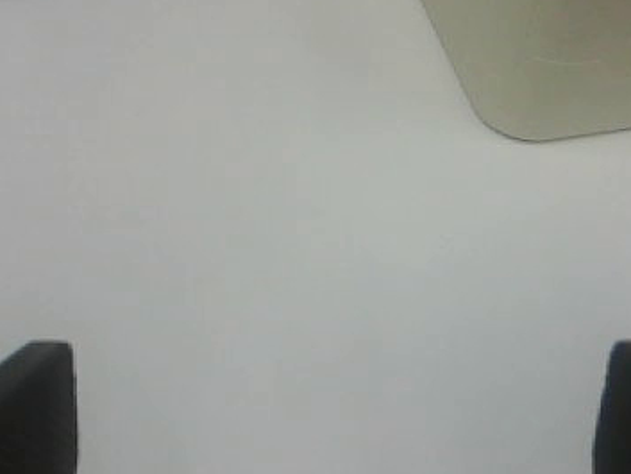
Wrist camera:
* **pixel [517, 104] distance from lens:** 0.47 meters.
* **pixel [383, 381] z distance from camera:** 0.40 meters.
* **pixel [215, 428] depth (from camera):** 0.39 meters.
